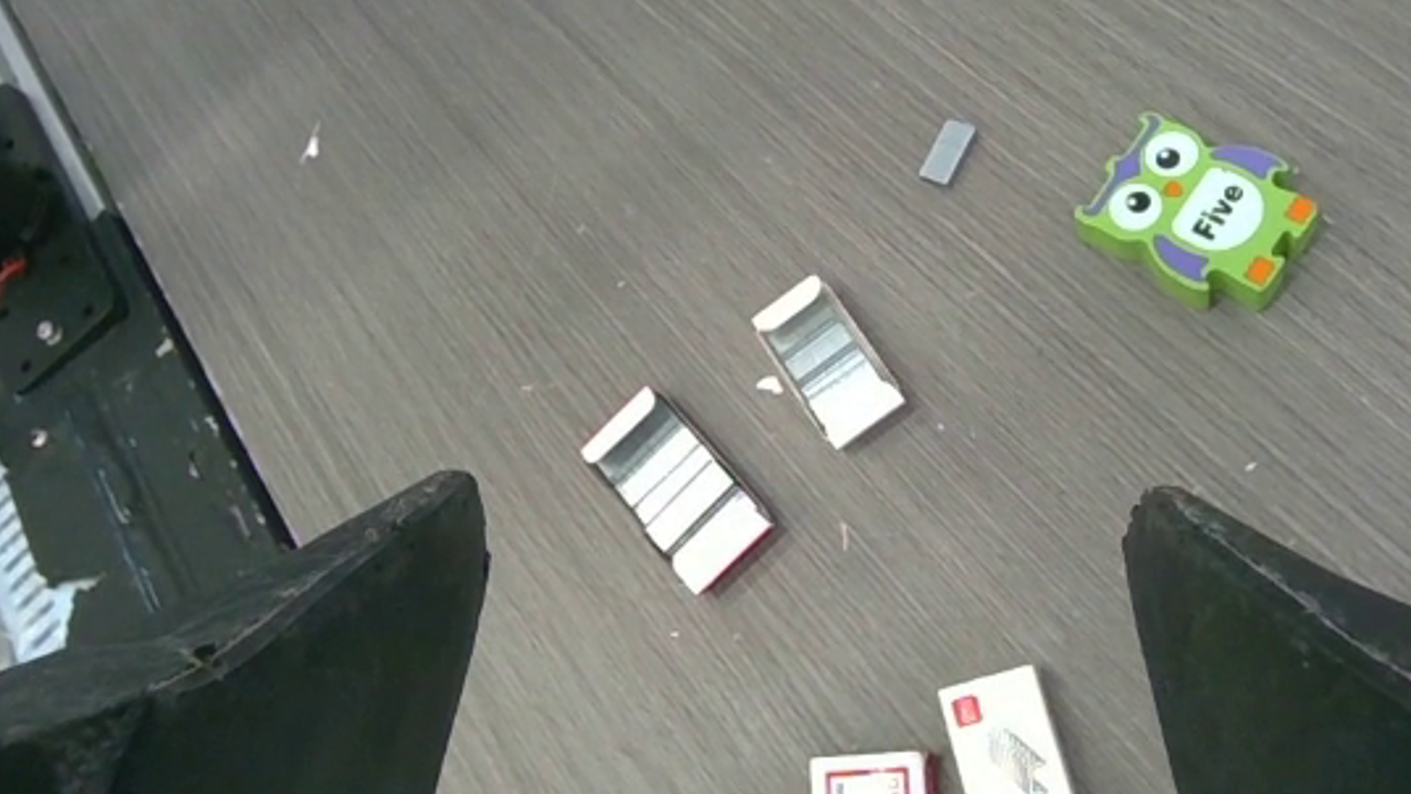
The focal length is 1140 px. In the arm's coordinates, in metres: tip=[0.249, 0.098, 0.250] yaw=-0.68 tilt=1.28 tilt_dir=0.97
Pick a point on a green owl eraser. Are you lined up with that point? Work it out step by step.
Green owl eraser: pixel (1199, 216)
Going straight down, the gripper lands at: (999, 679)
Offset right in the image ≈ 0.077 m
Offset up in the image ≈ 0.146 m
Image right, in the arm's axes = (cos(yaw), sin(yaw)) = (cos(-0.68), sin(-0.68)) = (0.778, -0.629)
Image up, in the arm's axes = (-sin(yaw), cos(yaw)) = (0.629, 0.778)
Move = offset right × image right + offset up × image up = 0.077 × (0.778, -0.629) + 0.146 × (0.629, 0.778) = (0.152, 0.065) m
New position = tip + move = (0.249, 0.098) + (0.152, 0.065) = (0.401, 0.163) m
Distance to move = √(0.152² + 0.065²) = 0.165 m
Lined up (within 0.02 m)? 0.165 ≥ 0.02, so no
